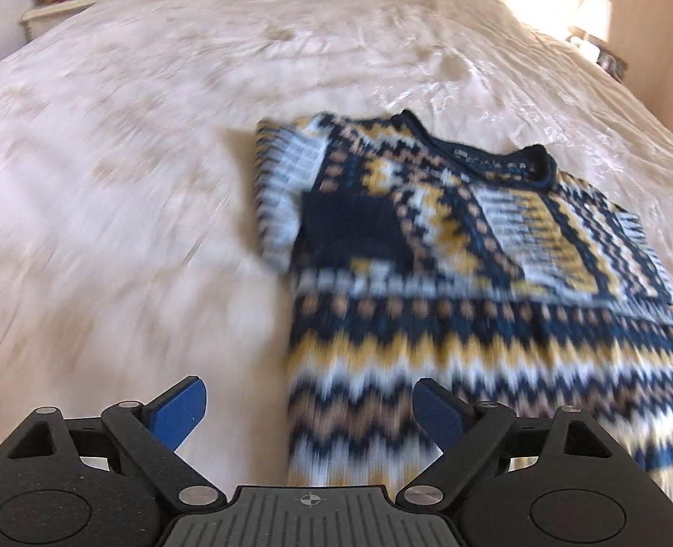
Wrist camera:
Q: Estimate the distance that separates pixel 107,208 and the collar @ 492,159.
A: about 37 centimeters
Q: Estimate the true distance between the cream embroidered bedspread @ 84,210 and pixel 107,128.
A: about 11 centimeters
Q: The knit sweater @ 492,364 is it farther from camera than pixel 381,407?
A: yes
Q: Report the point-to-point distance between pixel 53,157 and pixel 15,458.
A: about 28 centimeters
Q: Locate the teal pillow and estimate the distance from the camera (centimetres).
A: not visible
